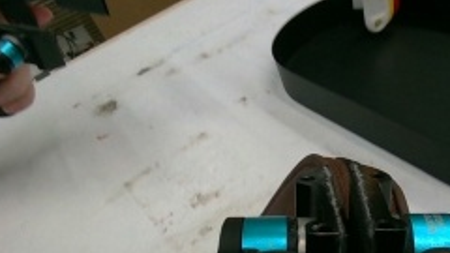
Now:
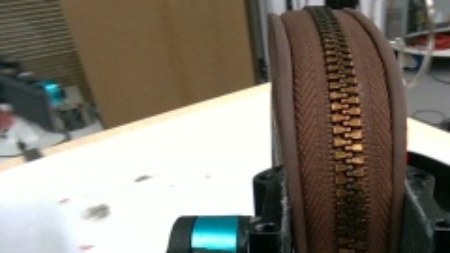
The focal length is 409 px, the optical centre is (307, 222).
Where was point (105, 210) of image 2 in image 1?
[114, 105]
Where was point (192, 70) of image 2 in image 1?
out of view
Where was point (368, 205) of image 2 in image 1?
moved
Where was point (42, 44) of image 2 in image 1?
out of view
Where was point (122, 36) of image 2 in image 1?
out of view
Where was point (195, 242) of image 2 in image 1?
moved
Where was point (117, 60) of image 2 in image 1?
out of view
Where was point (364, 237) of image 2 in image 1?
moved
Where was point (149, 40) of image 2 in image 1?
out of view
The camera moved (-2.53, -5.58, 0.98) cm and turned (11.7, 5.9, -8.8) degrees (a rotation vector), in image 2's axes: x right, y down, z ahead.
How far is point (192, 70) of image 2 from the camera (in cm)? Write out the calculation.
Same point in image 1: out of view, so can't triangulate
Estimated depth ≈ 188.1 cm
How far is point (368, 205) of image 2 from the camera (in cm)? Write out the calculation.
Same point in image 1: it moved, so can't triangulate
Estimated depth ≈ 9.2 cm
